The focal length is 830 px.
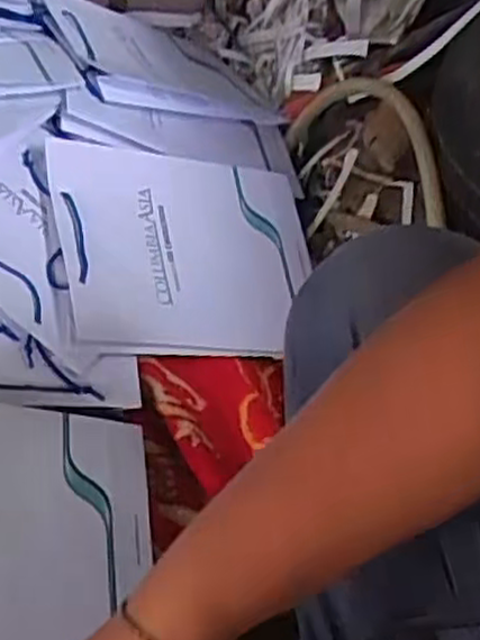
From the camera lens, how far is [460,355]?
0.36 meters

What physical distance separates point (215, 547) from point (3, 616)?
15.31 inches

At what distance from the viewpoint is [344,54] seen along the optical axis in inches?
46.78

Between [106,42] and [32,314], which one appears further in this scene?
[106,42]

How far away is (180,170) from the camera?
1.00 meters

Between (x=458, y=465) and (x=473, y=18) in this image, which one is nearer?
(x=458, y=465)

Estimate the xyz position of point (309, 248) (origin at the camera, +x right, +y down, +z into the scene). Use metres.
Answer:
(0.090, -0.093, 1.100)

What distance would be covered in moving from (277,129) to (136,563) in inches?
25.17

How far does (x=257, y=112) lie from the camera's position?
1165 millimetres

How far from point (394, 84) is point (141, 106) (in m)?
0.33

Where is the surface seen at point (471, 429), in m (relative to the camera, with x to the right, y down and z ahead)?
(0.102, 0.049, 0.372)

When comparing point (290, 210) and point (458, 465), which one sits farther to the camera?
point (290, 210)

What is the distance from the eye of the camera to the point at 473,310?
361 mm

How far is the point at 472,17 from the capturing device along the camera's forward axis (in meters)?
1.06

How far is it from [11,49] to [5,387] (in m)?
0.44

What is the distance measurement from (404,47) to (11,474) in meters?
0.75

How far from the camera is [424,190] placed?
3.645ft

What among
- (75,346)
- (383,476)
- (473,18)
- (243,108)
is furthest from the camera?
(243,108)

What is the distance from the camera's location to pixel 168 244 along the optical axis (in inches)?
37.28

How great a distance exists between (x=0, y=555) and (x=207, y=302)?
1.203 ft

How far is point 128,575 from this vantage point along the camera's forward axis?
0.79m

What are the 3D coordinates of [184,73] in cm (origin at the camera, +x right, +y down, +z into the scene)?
(-7.8, -34.1, 115.9)

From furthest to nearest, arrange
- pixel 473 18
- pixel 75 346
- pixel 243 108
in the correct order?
1. pixel 243 108
2. pixel 473 18
3. pixel 75 346
